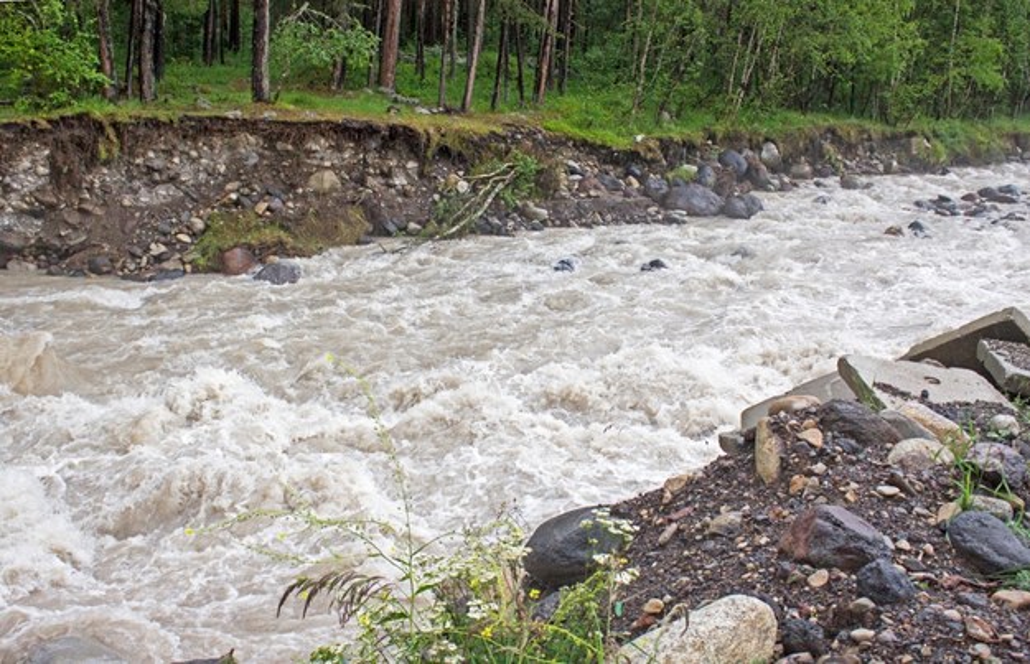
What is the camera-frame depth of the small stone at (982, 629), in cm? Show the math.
Edges: (963, 621), (997, 636)
Physical size across the line of sight ≈ 14.0 cm
Size in the image = √((997 − 963)² + (636 − 621)²) = 37 px
Focal length ≈ 890 px
Depth = focal length × physical size ÷ size in the image = 890 × 14.0 ÷ 37 = 336.8 cm
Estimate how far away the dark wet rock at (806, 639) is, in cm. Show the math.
Edges: (780, 638), (826, 638)
Physical size across the line of sight ≈ 18.1 cm
Size in the image = 826 − 780 = 46 px
Depth = focal length × physical size ÷ size in the image = 890 × 18.1 ÷ 46 = 350.2 cm
